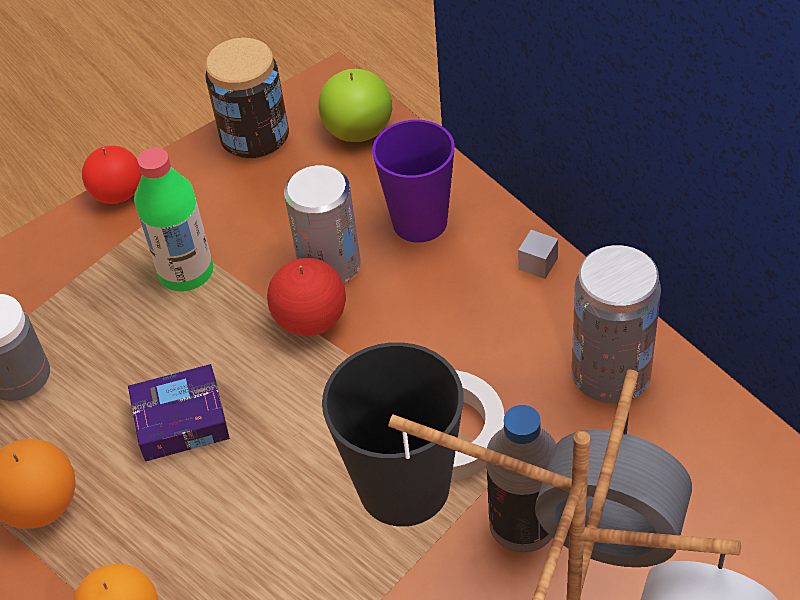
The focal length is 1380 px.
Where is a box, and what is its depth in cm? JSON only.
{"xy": [177, 412], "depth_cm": 131.9}
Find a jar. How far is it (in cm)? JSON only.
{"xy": [246, 97], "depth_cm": 150.0}
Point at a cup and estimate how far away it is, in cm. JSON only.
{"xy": [416, 194], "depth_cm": 140.6}
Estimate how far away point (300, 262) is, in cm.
137.5
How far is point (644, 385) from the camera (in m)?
1.319
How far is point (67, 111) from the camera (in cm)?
298.7
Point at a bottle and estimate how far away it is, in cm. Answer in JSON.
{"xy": [515, 488], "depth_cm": 115.0}
